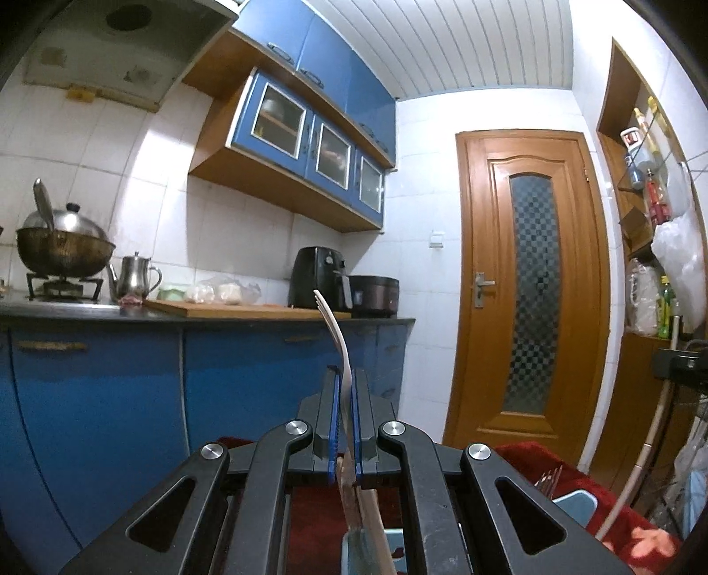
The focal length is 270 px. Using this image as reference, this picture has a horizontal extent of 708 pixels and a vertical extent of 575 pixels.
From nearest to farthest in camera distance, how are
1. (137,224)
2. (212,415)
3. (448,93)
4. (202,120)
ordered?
(212,415) → (137,224) → (202,120) → (448,93)

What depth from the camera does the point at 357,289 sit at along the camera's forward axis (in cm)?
139.1

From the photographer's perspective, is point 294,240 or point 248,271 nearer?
point 248,271

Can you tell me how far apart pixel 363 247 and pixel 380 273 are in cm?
20.7

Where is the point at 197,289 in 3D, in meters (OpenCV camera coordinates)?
(-0.440, -0.038, 0.714)

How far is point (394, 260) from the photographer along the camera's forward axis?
158.6 centimetres

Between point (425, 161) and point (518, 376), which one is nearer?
point (518, 376)

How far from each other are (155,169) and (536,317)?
1.810m

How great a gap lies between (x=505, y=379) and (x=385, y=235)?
42.27 inches

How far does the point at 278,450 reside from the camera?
6.8cm

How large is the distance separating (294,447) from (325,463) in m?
0.011

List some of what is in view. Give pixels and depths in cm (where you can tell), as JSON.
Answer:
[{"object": "wooden door", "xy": [531, 288], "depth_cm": 115.8}, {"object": "holder", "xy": [575, 504]}, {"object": "metal fork", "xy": [334, 336]}]

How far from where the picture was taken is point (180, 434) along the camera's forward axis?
0.456 metres

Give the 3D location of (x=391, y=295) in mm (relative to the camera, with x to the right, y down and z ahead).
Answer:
(224, -37, 1406)

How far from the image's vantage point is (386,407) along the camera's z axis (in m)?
0.091

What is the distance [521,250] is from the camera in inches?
46.85

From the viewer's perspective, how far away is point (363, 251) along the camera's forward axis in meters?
1.696

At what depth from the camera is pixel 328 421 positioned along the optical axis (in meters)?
0.082
